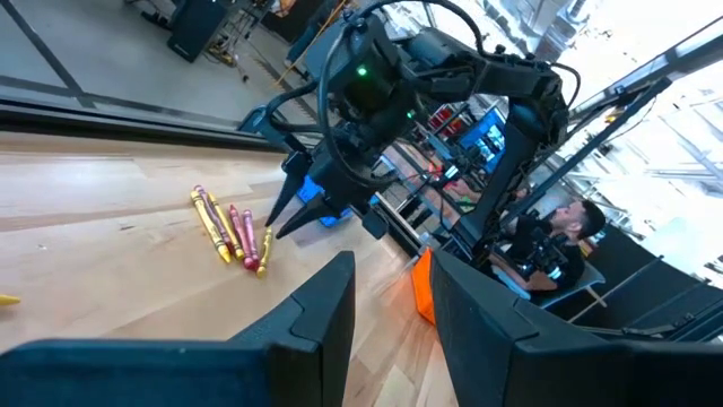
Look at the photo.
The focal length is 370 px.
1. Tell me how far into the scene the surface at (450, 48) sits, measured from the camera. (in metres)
0.358
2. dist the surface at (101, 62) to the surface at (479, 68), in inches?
96.8
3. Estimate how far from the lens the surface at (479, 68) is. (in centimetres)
37.9
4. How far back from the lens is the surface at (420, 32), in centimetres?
38.1
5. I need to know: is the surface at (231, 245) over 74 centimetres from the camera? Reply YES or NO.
NO
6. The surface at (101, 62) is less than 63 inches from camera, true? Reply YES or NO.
NO
